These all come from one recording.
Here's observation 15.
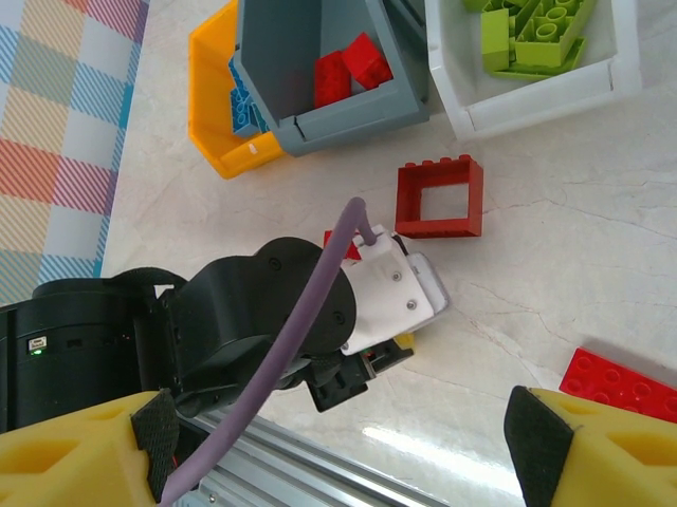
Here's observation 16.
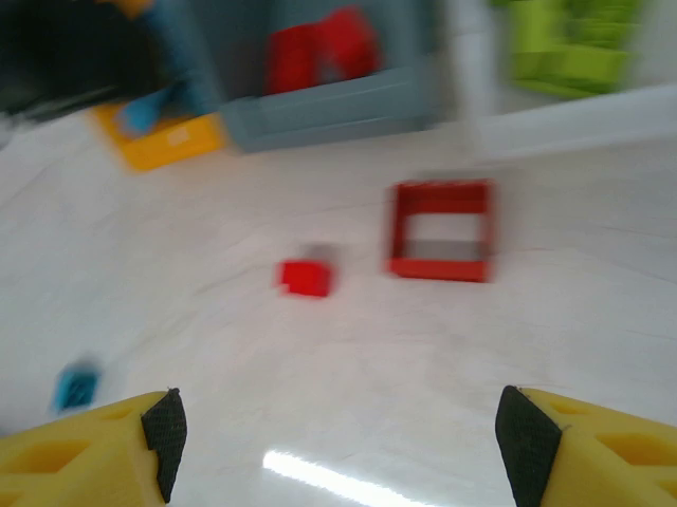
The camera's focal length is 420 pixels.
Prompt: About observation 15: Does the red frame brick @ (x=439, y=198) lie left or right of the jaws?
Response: right

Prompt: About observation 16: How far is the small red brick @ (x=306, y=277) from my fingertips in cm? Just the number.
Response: 19.4

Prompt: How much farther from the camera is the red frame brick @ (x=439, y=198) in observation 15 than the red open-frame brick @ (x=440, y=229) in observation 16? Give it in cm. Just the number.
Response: 7.9

